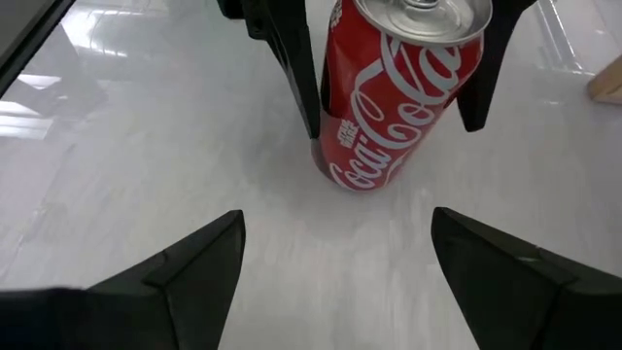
Of the two, pixel [535, 67] and pixel [121, 179], which one is farther back?
=> pixel [535, 67]
Estimate how far from the lens pixel [487, 142] is. In m, please. Digits only.
=> 0.242
Taking pixel [119, 325] as the reference, how far behind it is pixel [194, 58] in depth in m? Digits only.
=> 0.214
Please tell me the depth of pixel [30, 50] as seen from the camera. In m, please. Digits only.
=> 0.252
I'd like the distance from the camera to pixel [50, 87]. In m, please. Digits only.
=> 0.234
